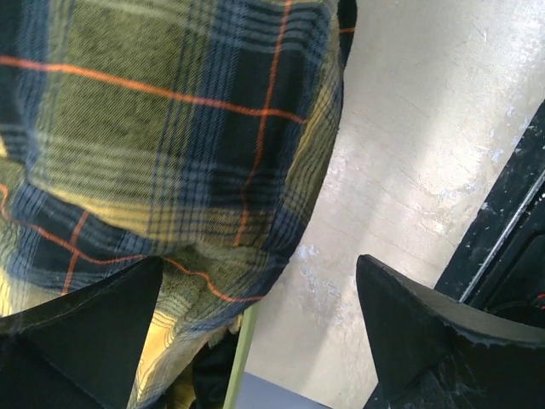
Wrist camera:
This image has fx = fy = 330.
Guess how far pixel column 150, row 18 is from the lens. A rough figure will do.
106 millimetres
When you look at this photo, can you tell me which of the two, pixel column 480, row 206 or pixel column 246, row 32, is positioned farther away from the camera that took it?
pixel column 480, row 206
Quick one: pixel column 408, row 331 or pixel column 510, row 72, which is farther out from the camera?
pixel column 510, row 72
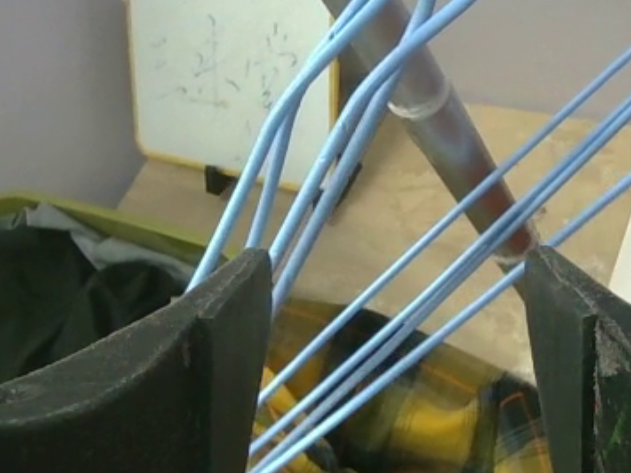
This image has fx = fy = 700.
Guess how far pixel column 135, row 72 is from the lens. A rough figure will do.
821 millimetres
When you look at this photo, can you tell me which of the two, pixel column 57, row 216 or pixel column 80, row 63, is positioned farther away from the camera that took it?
pixel column 80, row 63
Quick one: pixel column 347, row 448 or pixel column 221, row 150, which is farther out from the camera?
pixel column 221, row 150
